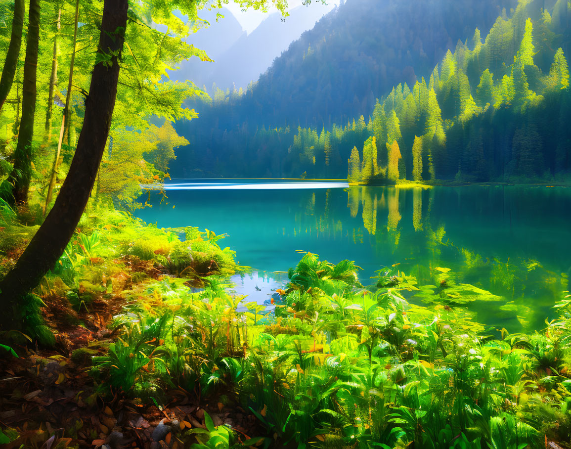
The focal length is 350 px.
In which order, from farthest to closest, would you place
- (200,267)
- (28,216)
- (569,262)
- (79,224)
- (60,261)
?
(569,262), (200,267), (79,224), (28,216), (60,261)

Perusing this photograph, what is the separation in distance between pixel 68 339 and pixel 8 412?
993mm

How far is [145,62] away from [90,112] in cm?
370

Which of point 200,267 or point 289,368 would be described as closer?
point 289,368

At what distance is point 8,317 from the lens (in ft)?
9.41

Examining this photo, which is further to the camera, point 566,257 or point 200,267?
point 566,257

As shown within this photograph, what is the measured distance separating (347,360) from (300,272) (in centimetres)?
426

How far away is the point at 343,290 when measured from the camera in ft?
21.1

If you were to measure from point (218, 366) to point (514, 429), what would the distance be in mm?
2289

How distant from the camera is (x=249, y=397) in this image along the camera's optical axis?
2895 mm

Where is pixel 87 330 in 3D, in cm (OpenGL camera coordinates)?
(-205, -110, -358)

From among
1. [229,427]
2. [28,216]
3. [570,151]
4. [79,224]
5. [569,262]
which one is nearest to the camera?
[229,427]

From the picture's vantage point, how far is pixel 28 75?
4.57m

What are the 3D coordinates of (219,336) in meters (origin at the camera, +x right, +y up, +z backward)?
(-0.64, -1.08, -3.34)

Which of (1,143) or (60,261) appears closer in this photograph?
(60,261)

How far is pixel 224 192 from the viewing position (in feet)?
141

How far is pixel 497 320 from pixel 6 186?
8191 mm

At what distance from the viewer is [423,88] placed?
67.1m

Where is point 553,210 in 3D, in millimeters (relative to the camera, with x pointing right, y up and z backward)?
(17574, 924, -22641)

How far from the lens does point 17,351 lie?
2855 mm

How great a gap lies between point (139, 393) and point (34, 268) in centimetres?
141

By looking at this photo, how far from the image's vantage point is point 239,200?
31328mm

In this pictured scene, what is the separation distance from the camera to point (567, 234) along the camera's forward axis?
14375mm
